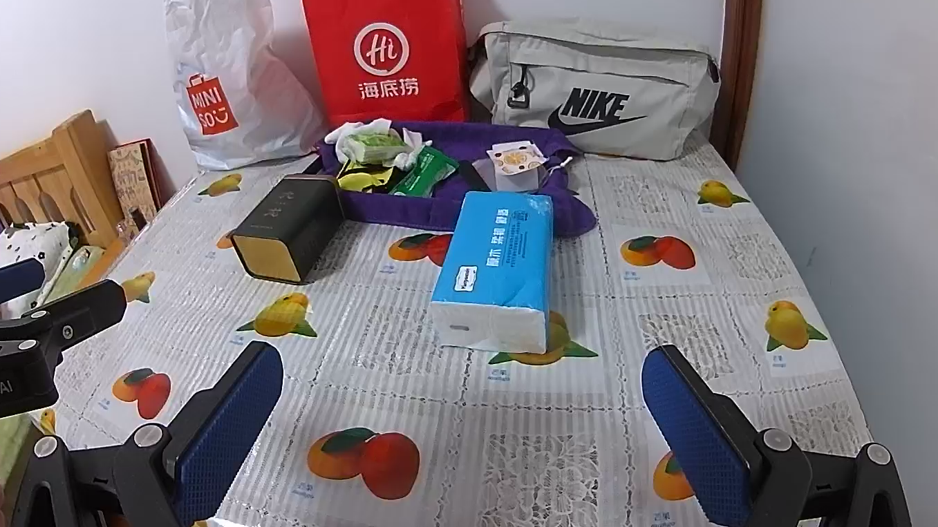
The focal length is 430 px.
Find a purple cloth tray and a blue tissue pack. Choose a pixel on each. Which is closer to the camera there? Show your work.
Purple cloth tray: at (385, 213), depth ≈ 49.2 cm
Blue tissue pack: at (497, 269), depth ≈ 33.7 cm
Compare the depths: 33.7 < 49.2
Answer: blue tissue pack
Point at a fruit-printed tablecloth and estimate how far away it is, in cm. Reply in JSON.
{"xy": [523, 472], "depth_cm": 25.1}
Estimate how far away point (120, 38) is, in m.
0.682
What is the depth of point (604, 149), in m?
0.594
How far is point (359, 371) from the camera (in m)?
0.331
